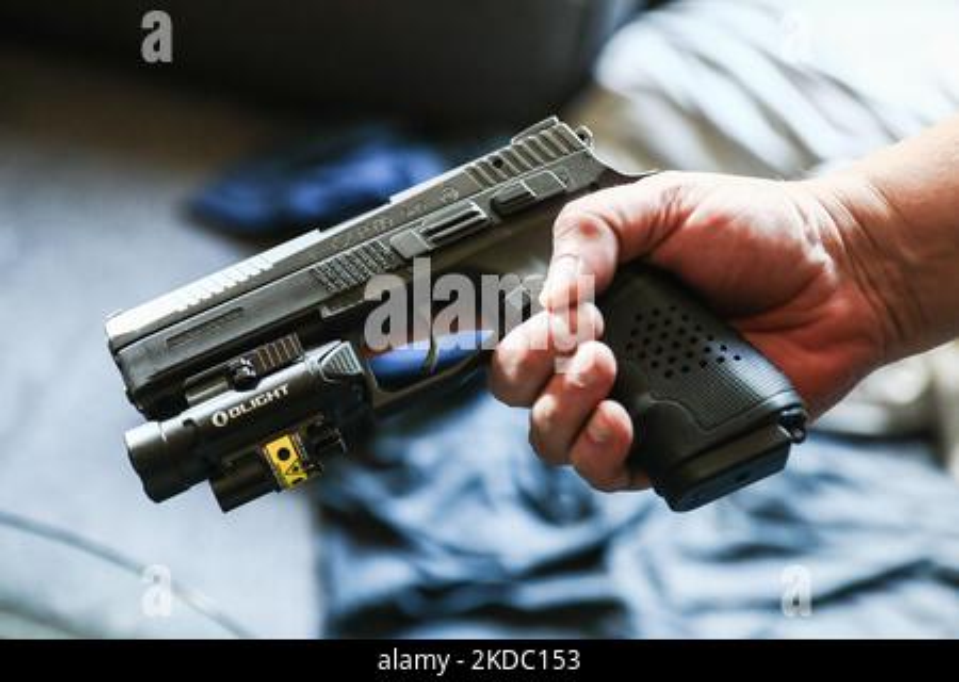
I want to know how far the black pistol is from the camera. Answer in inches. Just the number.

21.8

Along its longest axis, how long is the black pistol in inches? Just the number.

8.1

